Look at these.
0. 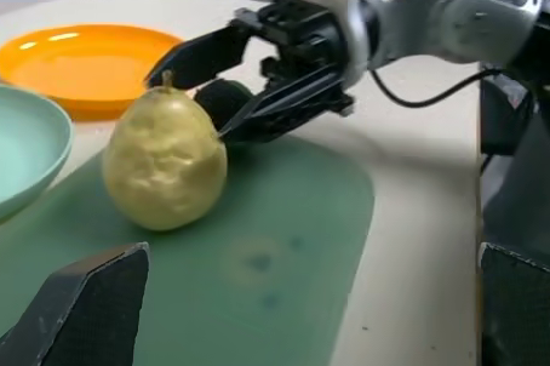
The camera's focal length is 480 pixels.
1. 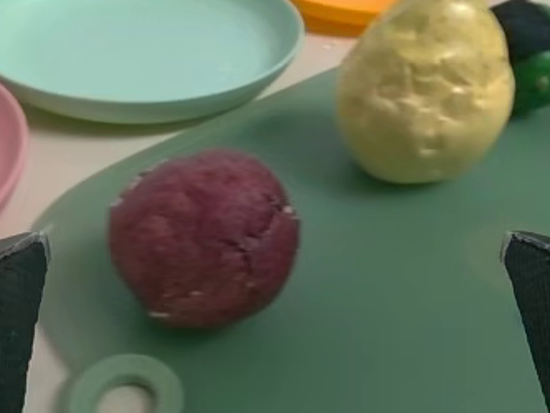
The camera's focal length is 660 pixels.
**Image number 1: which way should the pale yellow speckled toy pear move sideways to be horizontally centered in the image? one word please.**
left

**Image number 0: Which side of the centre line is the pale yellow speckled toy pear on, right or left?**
left

